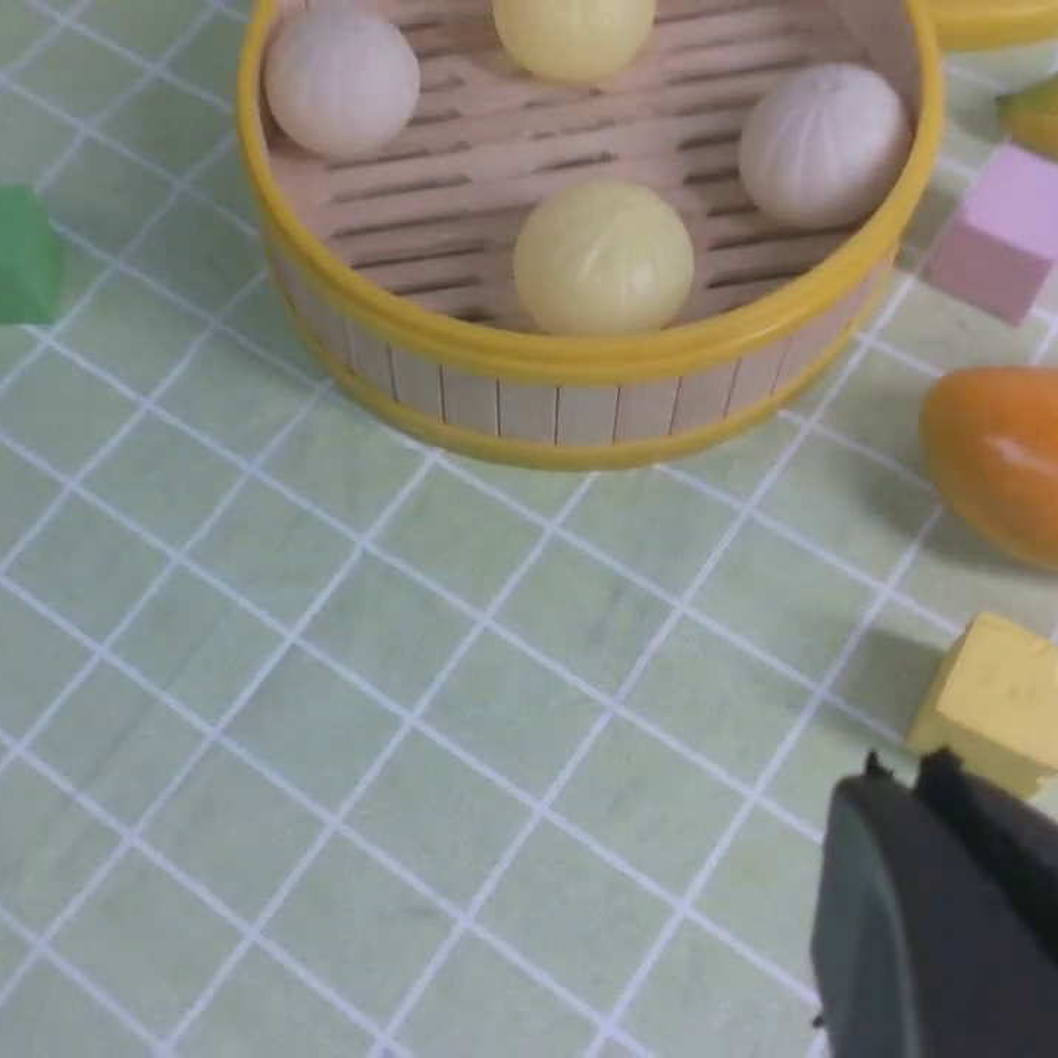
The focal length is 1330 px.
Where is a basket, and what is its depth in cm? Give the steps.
Location: (589, 353)
Endpoints: (263, 235), (902, 235)
Size in the image = 902 - 263 = 639 px
Physical size ≈ 19.4 cm
Depth = focal length · physical size / size in the image = 1330 · 19.4 / 639 = 40.4 cm
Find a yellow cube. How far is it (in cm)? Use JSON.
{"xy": [999, 703], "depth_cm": 36.1}
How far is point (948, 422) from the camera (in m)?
0.395
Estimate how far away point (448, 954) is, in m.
0.383
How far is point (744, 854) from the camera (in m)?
0.386
